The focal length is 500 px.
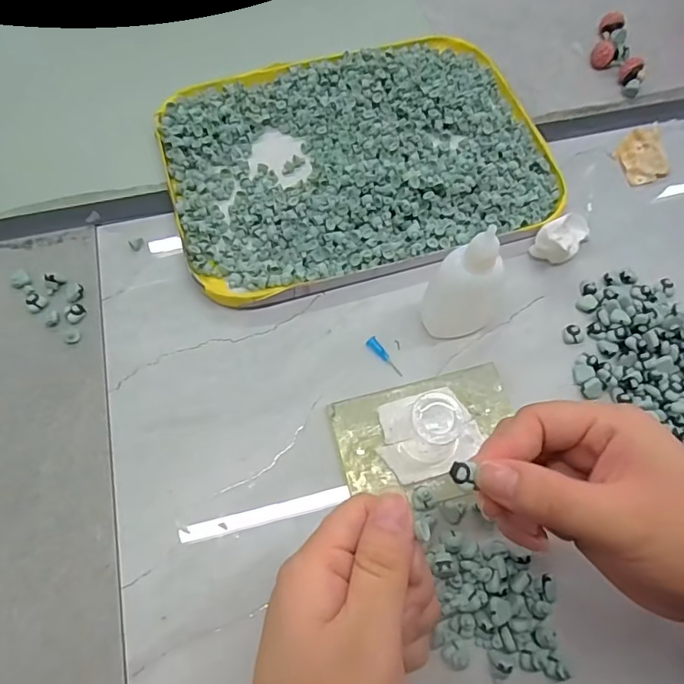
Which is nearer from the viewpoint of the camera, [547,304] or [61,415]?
[61,415]

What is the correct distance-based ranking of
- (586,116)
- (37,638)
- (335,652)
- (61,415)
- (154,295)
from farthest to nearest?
(586,116) > (154,295) > (61,415) > (37,638) > (335,652)

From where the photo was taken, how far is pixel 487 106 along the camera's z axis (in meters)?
0.400

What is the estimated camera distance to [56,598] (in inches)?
10.04

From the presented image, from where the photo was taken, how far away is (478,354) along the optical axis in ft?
1.030

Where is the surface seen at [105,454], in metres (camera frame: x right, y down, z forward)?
(-0.135, 0.064, 0.285)

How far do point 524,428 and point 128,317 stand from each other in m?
0.250

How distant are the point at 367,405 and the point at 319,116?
233 mm

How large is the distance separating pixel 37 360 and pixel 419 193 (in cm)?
26.8

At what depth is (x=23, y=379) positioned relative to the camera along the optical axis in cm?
30.0

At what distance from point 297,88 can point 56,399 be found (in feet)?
0.944

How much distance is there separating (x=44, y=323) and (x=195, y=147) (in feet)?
0.537

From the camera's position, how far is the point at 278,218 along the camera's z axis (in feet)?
1.111

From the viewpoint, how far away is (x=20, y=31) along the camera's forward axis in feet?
1.410

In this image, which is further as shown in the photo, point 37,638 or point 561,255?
point 561,255

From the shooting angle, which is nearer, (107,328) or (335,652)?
(335,652)

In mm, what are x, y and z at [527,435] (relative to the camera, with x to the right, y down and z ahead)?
(77, 39, 208)

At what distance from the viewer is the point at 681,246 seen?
0.352m

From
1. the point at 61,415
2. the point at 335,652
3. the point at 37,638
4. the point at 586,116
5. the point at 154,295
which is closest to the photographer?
the point at 335,652

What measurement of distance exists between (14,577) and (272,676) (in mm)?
169

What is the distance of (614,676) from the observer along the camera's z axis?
244mm

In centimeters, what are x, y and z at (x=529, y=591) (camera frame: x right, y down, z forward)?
(9.5, 12.7, 25.4)

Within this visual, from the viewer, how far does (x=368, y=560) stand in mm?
181
